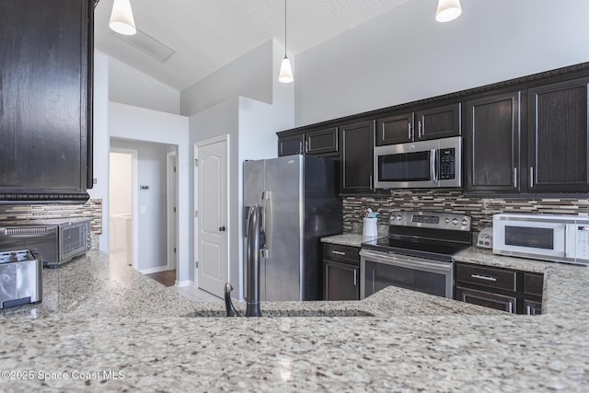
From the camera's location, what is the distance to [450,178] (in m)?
2.50

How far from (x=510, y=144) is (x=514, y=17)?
44.9 inches

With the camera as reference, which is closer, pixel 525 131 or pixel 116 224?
pixel 525 131

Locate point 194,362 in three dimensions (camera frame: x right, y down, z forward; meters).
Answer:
(-0.15, 0.24, 0.44)

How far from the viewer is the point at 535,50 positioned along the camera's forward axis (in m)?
2.40

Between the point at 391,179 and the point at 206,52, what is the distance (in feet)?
10.7

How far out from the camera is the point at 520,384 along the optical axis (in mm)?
392

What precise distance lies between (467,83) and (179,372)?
3174 millimetres

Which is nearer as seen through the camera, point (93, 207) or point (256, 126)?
point (93, 207)

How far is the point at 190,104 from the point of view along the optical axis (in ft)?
17.7

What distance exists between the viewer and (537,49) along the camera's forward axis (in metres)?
2.39

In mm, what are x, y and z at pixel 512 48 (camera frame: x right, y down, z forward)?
(1801, -1226, 2508)

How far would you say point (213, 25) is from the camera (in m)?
3.72

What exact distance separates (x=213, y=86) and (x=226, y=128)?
1516mm

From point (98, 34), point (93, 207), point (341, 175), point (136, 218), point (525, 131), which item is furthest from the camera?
point (136, 218)

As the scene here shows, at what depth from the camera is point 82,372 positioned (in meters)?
0.42

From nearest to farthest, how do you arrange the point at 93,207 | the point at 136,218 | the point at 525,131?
1. the point at 525,131
2. the point at 93,207
3. the point at 136,218

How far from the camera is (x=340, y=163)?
3.37m

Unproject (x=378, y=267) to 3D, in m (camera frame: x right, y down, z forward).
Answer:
(0.74, 0.62, 2.65)

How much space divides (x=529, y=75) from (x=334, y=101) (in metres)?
2.01

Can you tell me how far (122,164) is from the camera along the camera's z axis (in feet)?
20.7

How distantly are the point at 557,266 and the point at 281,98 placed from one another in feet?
10.9
